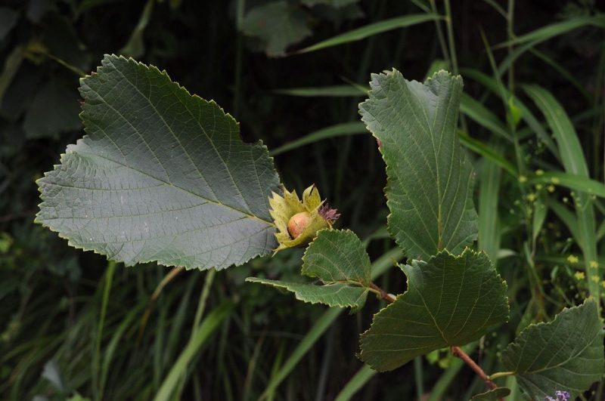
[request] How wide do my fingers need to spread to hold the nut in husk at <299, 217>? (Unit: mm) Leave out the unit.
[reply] 28
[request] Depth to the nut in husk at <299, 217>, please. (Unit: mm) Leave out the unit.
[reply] 492
